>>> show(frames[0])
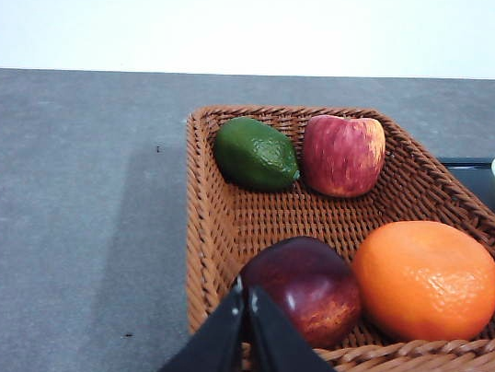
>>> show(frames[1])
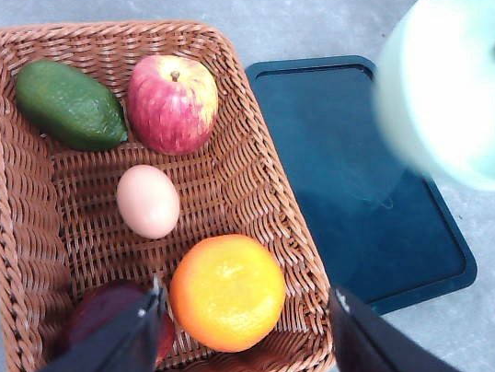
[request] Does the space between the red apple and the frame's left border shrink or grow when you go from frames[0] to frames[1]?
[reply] shrink
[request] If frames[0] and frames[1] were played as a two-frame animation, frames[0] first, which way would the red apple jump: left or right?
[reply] left
